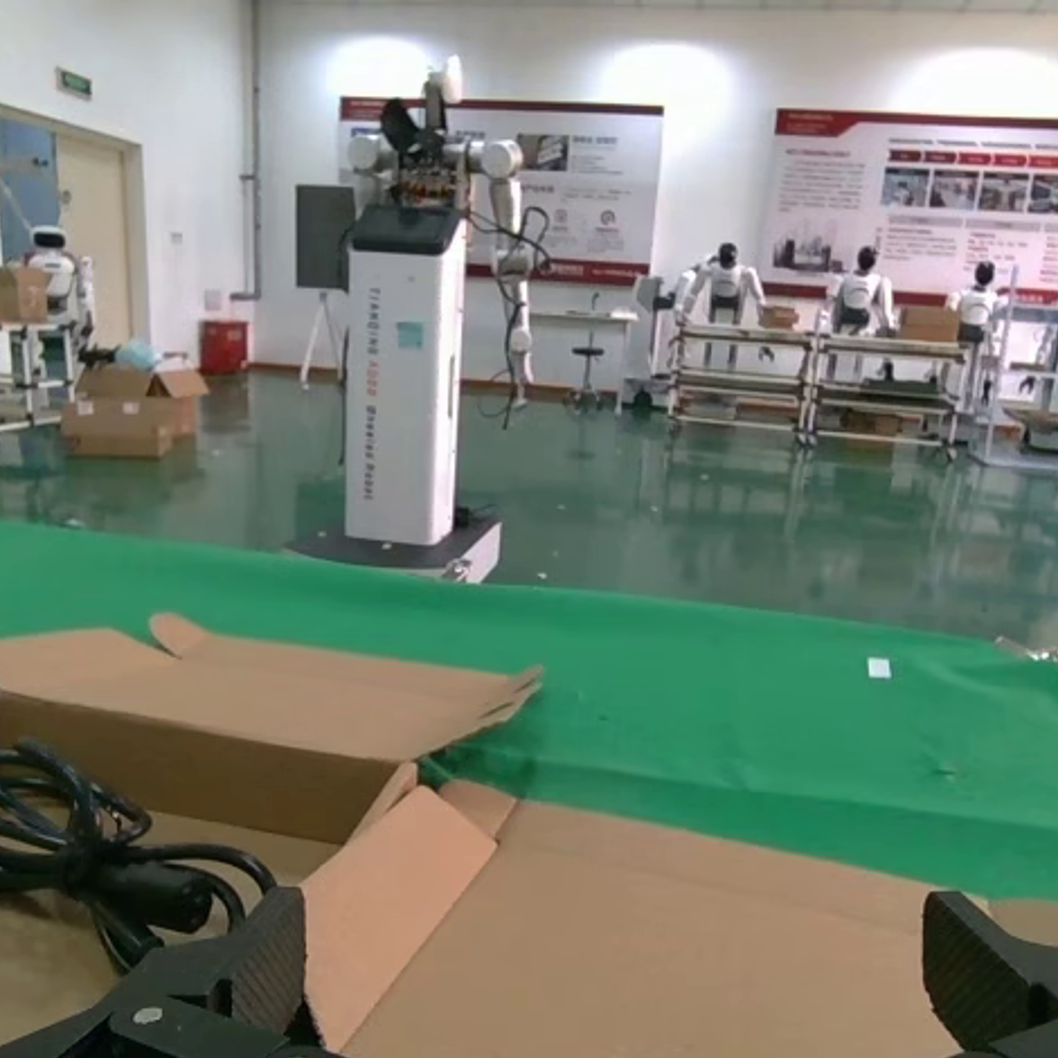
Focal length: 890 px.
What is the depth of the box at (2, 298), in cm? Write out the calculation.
Real size ≈ 29.8 cm
Edges: (1, 323), (4, 267)
Size in pixels = √((4 − 1)² + (323 − 267)²) = 56 px
Distance = focal length × real size / size in pixels = 890 × 29.8 / 56 = 473.6 cm
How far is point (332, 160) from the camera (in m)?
6.713
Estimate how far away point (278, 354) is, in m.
7.216
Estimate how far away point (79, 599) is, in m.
0.760
